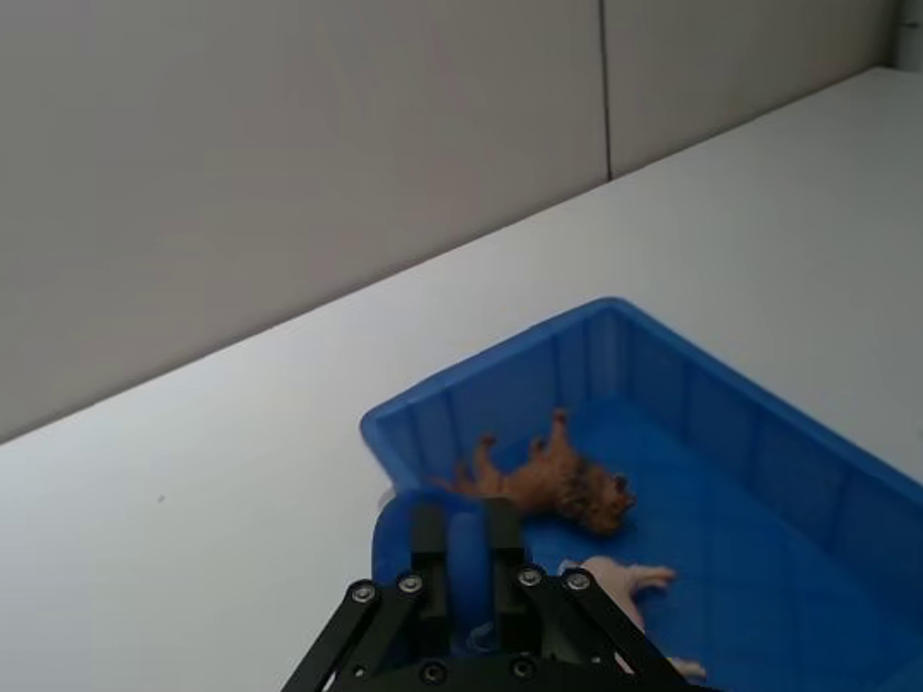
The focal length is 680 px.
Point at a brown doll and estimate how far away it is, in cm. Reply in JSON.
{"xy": [559, 481], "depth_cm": 34.3}
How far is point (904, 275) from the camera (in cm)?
49.3
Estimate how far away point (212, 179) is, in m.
0.502
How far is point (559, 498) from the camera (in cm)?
34.1
